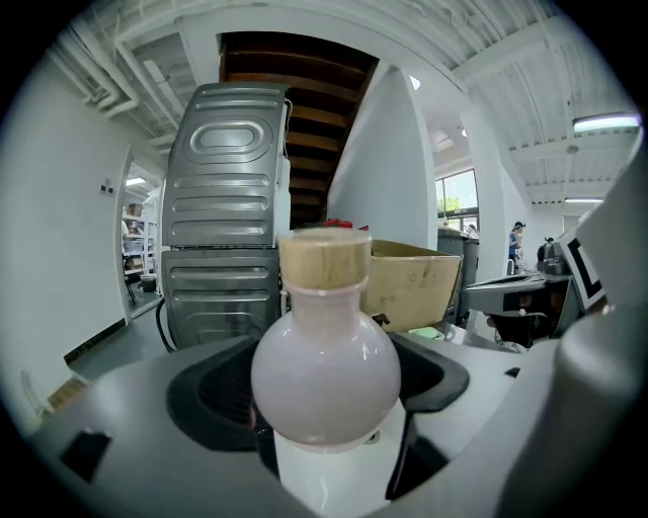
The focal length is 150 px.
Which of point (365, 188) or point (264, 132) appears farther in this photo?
point (365, 188)

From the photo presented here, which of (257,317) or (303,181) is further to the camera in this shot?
(303,181)

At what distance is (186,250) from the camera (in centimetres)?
47.3

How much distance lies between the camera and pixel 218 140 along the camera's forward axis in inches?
17.69

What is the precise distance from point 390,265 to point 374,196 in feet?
3.34

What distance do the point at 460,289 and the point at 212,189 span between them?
6.224 ft

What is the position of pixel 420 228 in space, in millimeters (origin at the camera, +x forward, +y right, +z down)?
(803, 569, -189)

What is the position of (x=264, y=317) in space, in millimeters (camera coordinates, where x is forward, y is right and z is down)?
(593, -248, 239)

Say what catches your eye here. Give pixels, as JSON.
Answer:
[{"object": "bottle", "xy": [326, 374]}, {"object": "cork", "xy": [324, 261]}]

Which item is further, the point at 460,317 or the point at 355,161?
the point at 355,161

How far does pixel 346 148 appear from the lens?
1.57 meters

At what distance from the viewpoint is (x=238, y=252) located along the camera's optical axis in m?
0.54

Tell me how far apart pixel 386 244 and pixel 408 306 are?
0.58 metres

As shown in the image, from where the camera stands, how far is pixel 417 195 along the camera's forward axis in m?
0.80

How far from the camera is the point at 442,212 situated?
412.3 cm

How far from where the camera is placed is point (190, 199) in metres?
0.45

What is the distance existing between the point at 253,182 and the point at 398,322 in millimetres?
740

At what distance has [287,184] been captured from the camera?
73.0 centimetres
